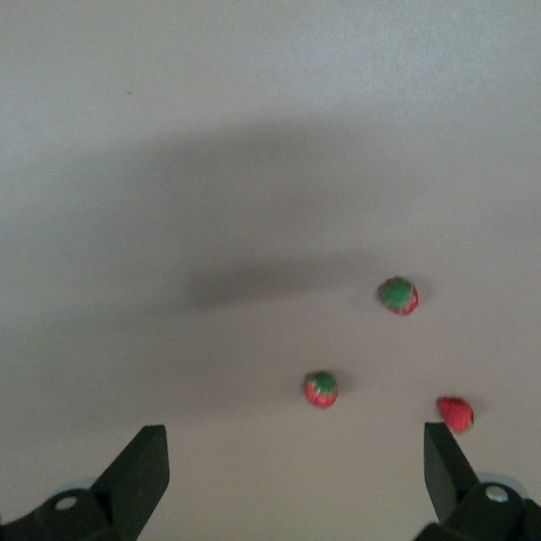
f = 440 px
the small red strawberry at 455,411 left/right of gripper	right
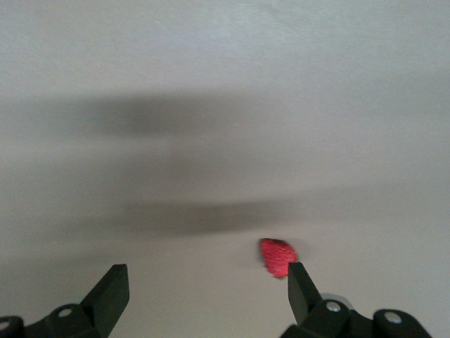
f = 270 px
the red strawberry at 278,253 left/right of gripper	right
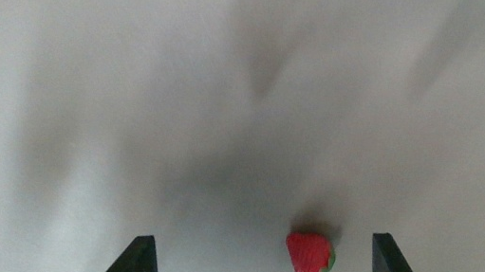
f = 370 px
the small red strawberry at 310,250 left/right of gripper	right
